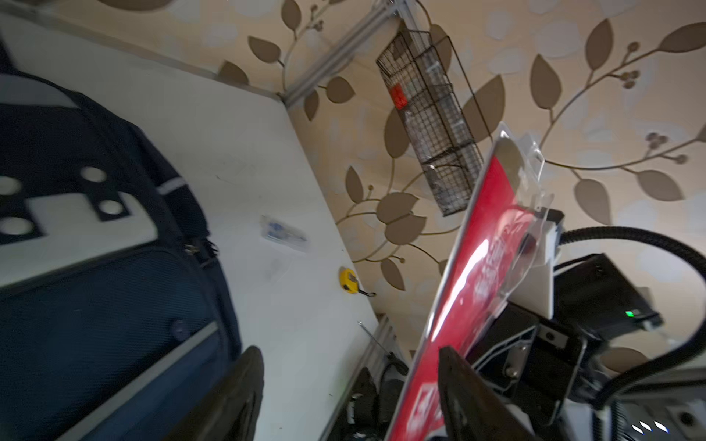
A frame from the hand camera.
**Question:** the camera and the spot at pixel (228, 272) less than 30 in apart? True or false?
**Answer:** true

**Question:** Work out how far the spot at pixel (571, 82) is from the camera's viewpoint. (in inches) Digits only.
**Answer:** 20.3

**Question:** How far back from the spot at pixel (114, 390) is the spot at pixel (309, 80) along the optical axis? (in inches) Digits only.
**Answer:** 21.3

